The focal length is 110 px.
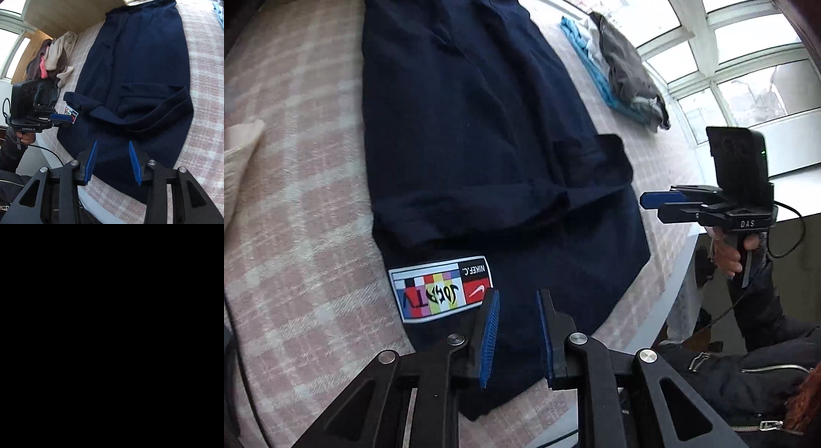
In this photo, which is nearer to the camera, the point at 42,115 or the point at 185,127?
the point at 185,127

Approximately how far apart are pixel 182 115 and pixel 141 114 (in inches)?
2.84

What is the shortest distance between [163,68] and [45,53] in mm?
445

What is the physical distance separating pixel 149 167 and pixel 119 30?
33.2 cm

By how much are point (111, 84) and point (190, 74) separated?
16.6 cm

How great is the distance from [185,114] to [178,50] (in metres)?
0.124

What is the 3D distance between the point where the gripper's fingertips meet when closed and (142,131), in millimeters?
58

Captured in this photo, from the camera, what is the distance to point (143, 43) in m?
0.197

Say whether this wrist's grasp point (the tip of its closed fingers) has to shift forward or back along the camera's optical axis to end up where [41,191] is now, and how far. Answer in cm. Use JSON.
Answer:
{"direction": "back", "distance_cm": 8.7}

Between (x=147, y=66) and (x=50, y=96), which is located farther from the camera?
(x=50, y=96)

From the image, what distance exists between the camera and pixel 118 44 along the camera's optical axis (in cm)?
24.2

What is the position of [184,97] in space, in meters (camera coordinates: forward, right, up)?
(0.129, 0.107, 0.022)

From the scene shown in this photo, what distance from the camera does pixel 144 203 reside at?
0.134 metres

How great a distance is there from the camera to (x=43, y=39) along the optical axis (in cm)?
50.0

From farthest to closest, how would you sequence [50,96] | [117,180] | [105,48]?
[50,96] > [105,48] > [117,180]

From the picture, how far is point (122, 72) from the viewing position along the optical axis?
22.1 centimetres

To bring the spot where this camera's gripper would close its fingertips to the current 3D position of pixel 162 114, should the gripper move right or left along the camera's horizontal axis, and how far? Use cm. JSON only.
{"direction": "right", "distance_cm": 7.3}

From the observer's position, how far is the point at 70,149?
0.250 m

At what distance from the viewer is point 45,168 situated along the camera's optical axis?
6.5 cm

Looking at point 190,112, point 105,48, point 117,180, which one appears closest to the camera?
point 190,112

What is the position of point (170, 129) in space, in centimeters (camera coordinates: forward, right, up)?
(14.2, 9.0, -2.6)

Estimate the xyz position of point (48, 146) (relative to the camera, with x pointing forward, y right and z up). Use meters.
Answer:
(0.373, -0.271, -0.146)

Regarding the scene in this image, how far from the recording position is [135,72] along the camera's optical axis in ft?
0.648

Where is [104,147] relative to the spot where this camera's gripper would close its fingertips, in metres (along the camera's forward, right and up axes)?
(0.070, -0.016, -0.030)

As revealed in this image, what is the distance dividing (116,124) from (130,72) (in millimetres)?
111

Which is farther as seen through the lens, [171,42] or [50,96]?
[50,96]

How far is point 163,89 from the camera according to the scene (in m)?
0.157
